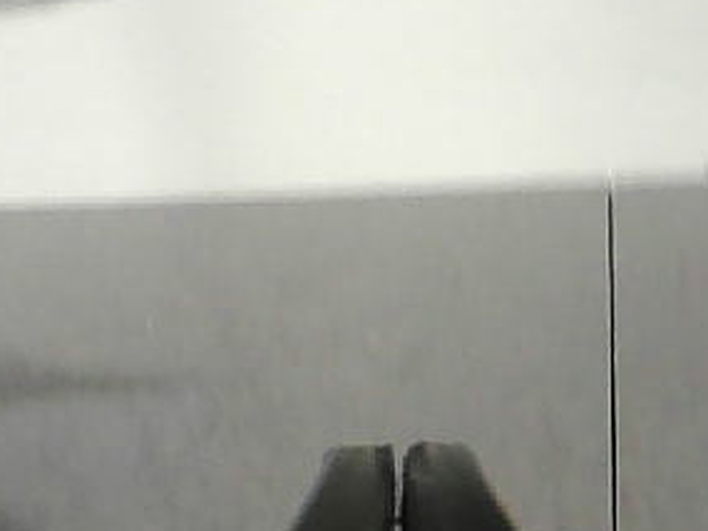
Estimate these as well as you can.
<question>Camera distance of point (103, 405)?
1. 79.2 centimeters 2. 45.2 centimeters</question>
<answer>2.</answer>
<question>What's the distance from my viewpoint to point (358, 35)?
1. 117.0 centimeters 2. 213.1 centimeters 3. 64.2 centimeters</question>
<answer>3.</answer>
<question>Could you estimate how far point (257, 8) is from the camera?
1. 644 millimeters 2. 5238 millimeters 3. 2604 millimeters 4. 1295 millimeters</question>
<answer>1.</answer>
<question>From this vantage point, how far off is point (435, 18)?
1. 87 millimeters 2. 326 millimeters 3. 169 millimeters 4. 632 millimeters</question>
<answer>4.</answer>
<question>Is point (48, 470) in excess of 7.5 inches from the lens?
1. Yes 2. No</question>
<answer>1.</answer>
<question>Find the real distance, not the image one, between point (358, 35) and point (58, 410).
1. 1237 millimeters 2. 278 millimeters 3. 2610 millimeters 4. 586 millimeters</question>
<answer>2.</answer>
